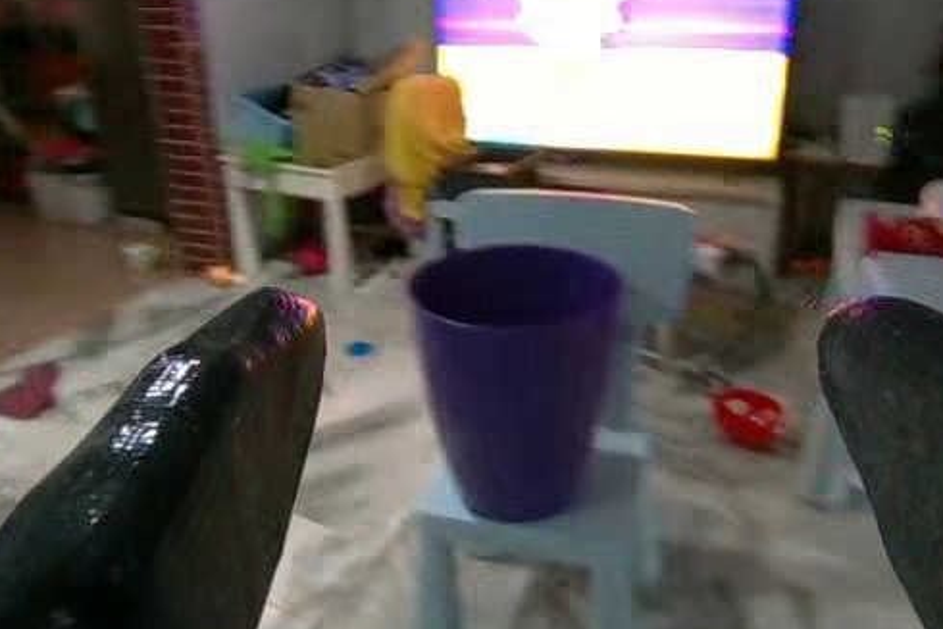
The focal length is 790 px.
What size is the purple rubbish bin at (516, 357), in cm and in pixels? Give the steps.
Real size ≈ 35.8 cm
Edges: (516, 247), (516, 520)
Size in pixels = 520 − 247 = 273 px
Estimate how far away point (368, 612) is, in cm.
121.8
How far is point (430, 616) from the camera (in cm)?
107.4
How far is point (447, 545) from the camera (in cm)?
104.9
